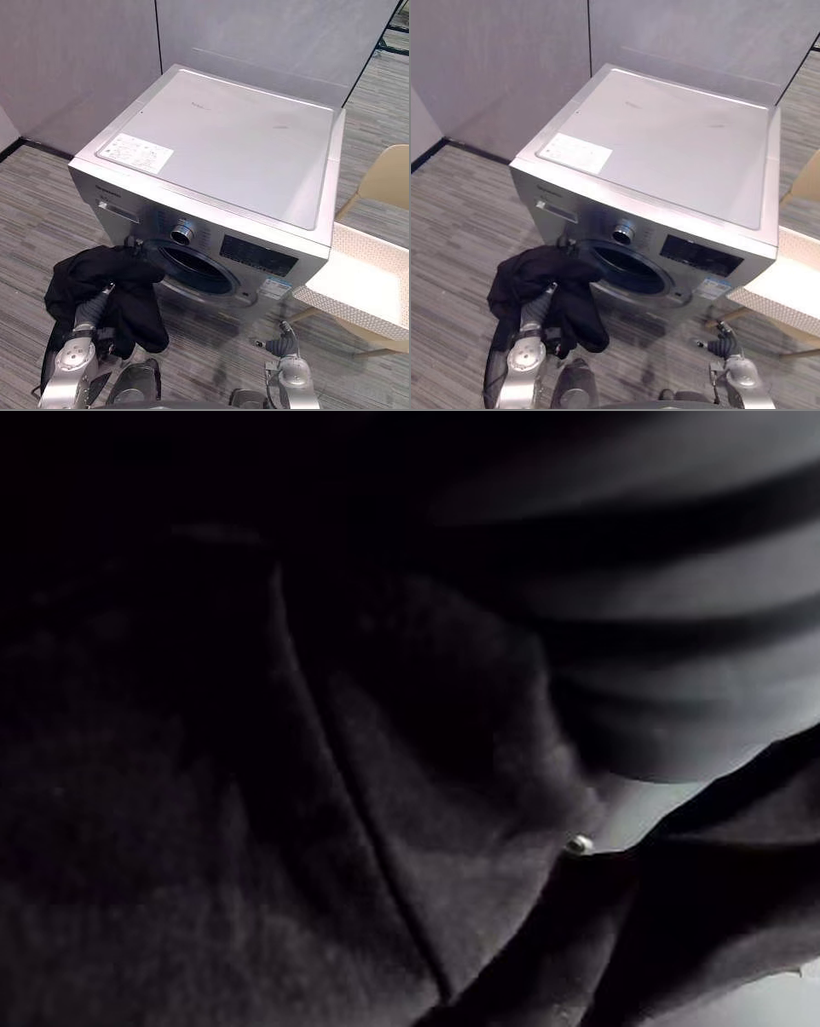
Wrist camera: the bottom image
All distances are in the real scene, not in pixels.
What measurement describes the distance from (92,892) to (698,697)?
2.82 inches

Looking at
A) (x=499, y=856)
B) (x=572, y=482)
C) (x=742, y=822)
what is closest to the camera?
(x=572, y=482)

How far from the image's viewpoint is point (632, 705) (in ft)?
0.228

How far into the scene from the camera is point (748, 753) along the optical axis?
7.5cm

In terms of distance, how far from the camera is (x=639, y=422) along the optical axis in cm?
4.8

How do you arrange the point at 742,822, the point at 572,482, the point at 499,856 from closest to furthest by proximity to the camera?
the point at 572,482 → the point at 499,856 → the point at 742,822

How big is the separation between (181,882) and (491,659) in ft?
0.148

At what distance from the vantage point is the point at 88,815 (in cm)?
5.8

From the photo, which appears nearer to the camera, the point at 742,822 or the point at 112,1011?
the point at 112,1011

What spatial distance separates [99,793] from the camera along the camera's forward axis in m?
0.060

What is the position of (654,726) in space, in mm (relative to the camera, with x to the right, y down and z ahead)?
(30, 1, 71)

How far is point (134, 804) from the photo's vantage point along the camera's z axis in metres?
0.061

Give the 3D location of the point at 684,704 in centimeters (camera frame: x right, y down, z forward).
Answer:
(3.2, -0.1, 6.8)

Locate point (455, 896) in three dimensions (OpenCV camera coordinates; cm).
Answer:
(0.6, 2.3, 6.9)

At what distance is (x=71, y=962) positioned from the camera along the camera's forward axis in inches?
2.05

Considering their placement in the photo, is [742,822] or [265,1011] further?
[742,822]

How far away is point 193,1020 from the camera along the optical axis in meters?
0.060

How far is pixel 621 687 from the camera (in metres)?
0.067

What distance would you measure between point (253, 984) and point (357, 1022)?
14 millimetres

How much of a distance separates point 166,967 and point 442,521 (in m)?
0.058

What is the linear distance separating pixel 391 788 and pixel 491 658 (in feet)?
0.063

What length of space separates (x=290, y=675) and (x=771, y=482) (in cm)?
5.0

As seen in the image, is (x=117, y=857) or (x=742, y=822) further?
(x=742, y=822)
